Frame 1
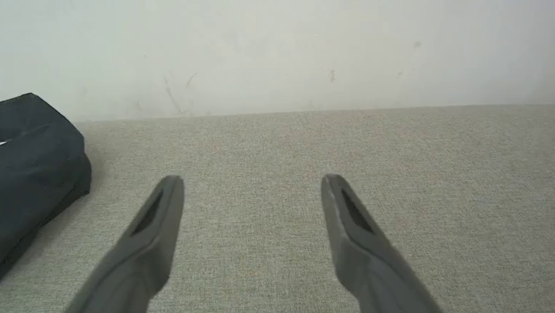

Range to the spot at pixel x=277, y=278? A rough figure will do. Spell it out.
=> Two hundred forty millimetres
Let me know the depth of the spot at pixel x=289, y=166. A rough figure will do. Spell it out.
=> Three hundred forty millimetres
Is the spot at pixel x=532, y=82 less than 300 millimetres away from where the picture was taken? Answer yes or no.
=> No
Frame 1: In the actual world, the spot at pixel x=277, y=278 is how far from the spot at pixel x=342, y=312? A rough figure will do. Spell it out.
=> Forty-five millimetres
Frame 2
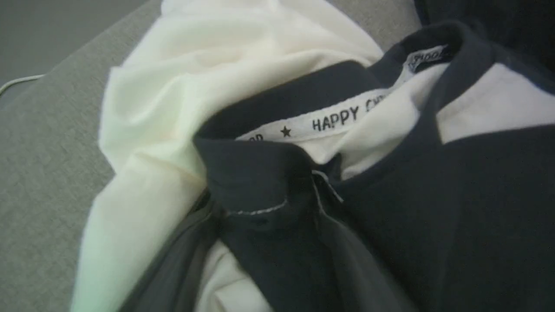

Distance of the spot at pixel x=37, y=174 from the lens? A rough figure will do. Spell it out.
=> One hundred thirty-one millimetres
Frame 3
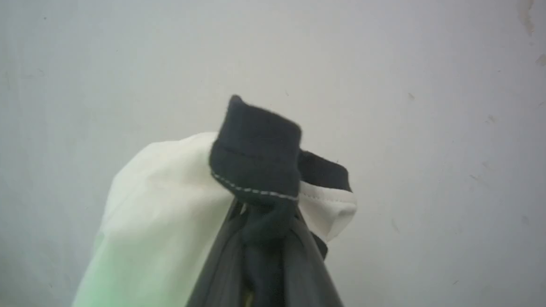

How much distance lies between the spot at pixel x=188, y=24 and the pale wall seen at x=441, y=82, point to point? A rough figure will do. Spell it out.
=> Four hundred twenty-five millimetres
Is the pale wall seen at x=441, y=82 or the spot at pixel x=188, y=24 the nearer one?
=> The pale wall seen at x=441, y=82
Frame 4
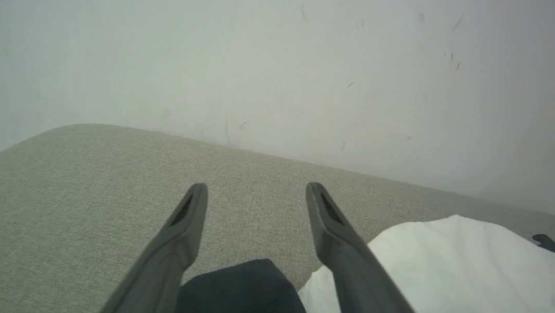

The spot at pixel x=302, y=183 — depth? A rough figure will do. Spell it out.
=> Three hundred sixty-seven millimetres
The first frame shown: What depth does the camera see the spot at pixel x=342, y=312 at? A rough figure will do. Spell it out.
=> Two hundred twenty-one millimetres
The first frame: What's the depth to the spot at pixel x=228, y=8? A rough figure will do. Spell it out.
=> Four hundred ninety-three millimetres
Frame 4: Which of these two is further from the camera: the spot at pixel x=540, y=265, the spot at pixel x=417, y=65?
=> The spot at pixel x=417, y=65
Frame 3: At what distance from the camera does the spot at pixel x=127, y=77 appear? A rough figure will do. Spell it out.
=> Four hundred thirty-three millimetres
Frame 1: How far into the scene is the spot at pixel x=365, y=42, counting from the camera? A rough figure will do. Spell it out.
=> Five hundred thirty-one millimetres
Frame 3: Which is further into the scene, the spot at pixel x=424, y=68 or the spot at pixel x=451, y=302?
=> The spot at pixel x=451, y=302
